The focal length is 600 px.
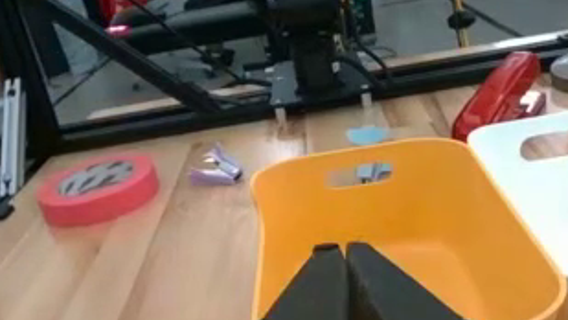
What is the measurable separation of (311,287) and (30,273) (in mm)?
464

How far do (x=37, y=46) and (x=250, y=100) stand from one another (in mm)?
268

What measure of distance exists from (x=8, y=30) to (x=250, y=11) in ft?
1.82

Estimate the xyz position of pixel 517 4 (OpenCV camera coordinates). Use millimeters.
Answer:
(1499, -996, 3809)

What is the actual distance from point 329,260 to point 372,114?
2.001 ft

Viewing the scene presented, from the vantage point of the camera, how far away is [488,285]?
337 millimetres

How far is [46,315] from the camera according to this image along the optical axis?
0.43m

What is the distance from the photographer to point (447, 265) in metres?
0.39

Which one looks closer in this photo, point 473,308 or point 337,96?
point 473,308

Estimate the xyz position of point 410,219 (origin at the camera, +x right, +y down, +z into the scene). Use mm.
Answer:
(88, 42, 414)

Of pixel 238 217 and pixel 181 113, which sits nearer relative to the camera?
pixel 238 217

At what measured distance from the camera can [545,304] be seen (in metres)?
0.25

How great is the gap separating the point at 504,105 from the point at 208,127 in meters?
0.36

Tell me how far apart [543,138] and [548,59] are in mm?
351

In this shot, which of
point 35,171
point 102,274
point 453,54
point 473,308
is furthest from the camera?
point 453,54

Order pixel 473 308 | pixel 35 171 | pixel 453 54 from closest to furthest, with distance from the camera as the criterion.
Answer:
pixel 473 308
pixel 35 171
pixel 453 54

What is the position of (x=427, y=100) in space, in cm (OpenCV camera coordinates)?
(17.1, -7.1, 70.8)

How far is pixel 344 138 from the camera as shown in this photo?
64.3cm

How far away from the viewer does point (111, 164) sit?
0.63 metres

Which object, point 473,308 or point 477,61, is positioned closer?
point 473,308

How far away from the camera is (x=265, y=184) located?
410mm

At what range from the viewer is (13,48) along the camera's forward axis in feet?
2.30

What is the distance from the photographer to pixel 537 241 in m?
0.26
